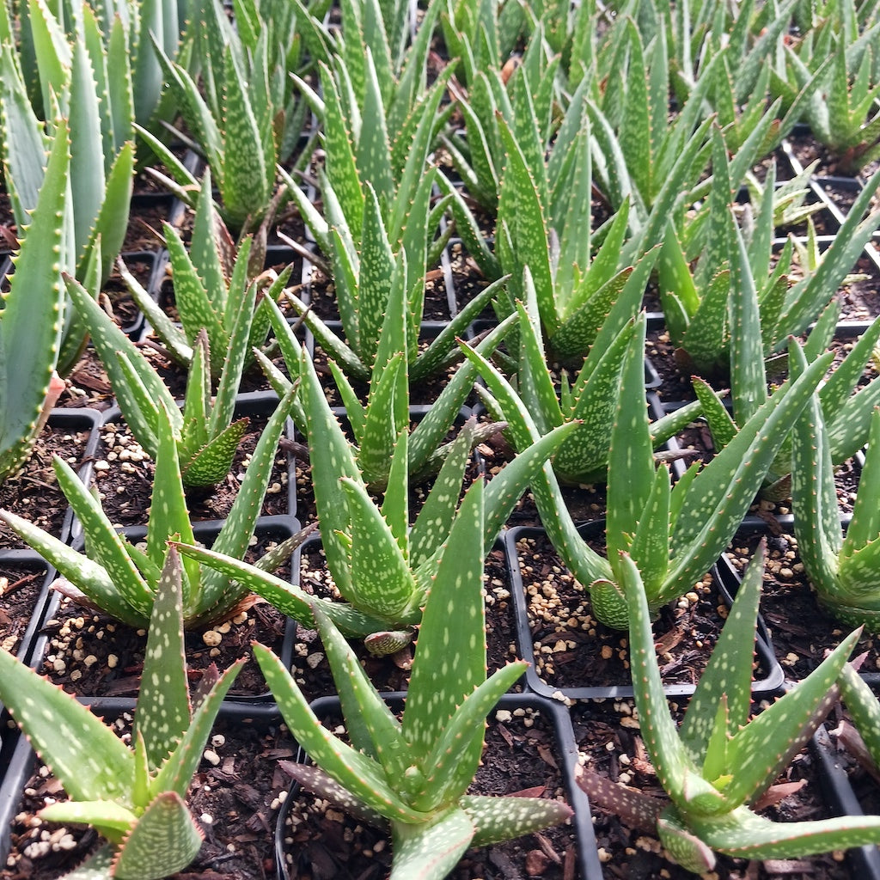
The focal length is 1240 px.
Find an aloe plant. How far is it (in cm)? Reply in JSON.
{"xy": [381, 530], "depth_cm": 46.9}
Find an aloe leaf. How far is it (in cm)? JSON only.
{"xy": [449, 637], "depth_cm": 43.6}
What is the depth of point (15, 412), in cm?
56.3
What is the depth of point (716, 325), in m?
0.64
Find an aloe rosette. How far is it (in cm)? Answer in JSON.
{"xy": [650, 490], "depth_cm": 51.8}
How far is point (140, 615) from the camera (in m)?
0.51
